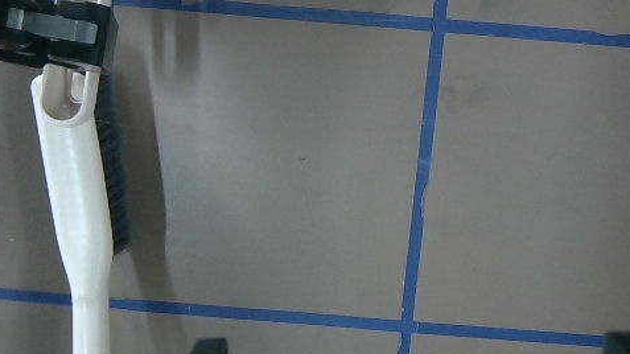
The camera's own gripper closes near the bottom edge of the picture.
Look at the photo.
<question>How far should the fingers shift up or down, in the wrist frame, to be in line with the white brush handle at (64,93)? Answer in a sentence.</question>
<answer>Jog 5.8 centimeters up.</answer>
<question>Along the gripper's axis, how far is the white brush handle at (64,93) ahead of the jaws? Tell me briefly.</question>
<answer>25.0 centimeters or so.</answer>
<question>I need to line up with the white brush handle at (64,93). How far sideways? Tell me briefly.</question>
<answer>21.3 centimeters left or so.</answer>
